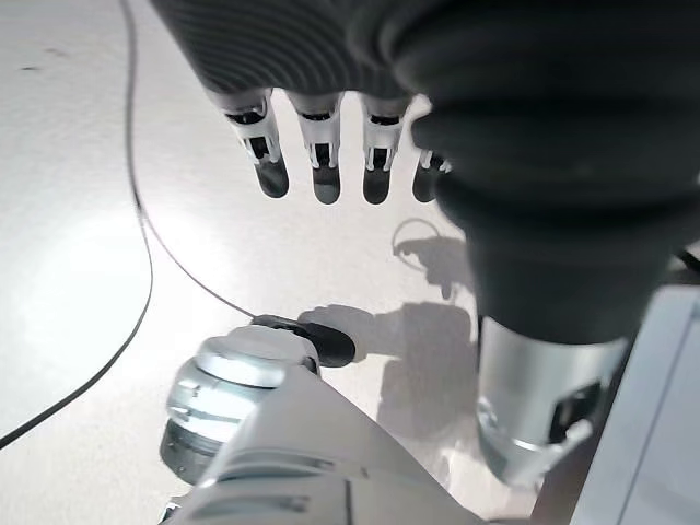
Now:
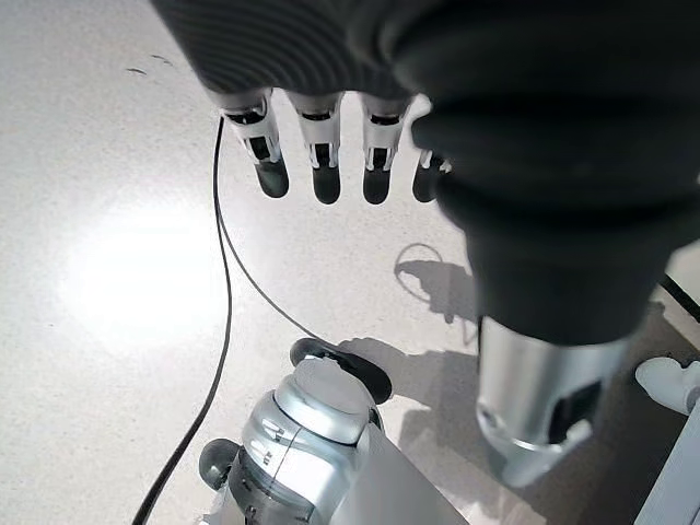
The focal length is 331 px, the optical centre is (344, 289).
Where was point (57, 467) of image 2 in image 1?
[24, 488]
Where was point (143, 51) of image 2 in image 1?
[30, 45]
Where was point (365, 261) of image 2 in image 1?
[308, 230]
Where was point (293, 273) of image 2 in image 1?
[235, 253]
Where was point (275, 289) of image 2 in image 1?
[218, 272]
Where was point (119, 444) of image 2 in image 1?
[84, 454]
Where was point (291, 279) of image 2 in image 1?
[234, 259]
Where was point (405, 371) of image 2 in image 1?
[365, 331]
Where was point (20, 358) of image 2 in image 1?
out of view
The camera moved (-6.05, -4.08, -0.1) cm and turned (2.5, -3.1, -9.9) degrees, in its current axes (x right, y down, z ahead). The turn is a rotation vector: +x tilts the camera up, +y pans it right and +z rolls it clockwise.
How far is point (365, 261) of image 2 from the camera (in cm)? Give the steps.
Match in image 1: (308, 230)
Lens distortion: small
With the camera's turn undone = (308, 230) rotated by (-2.5, 3.1, 9.9) degrees = (335, 241)
Parallax in x = 335 − 365 = -30 px
Pixels from centre = 335 − 344 = -9 px
Depth = (focal length × move right − pixels from centre × move ahead) ÷ parallax = (331 × (-6.05) − (-9) × (-0.1)) ÷ (-30) = (-2002.55 − 0.9) ÷ (-30) = -2003.45 ÷ (-30) = 66.8 cm
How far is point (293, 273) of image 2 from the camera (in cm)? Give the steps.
Match in image 1: (235, 253)
Lens distortion: small
With the camera's turn undone = (235, 253) rotated by (-2.5, 3.1, 9.9) degrees = (261, 252)
Parallax in x = 261 − 293 = -32 px
Pixels from centre = 261 − 344 = -83 px
Depth = (focal length × move right − pixels from centre × move ahead) ÷ parallax = (331 × (-6.05) − (-83) × (-0.1)) ÷ (-32) = (-2002.55 − 8.3) ÷ (-32) = -2010.85 ÷ (-32) = 62.8 cm
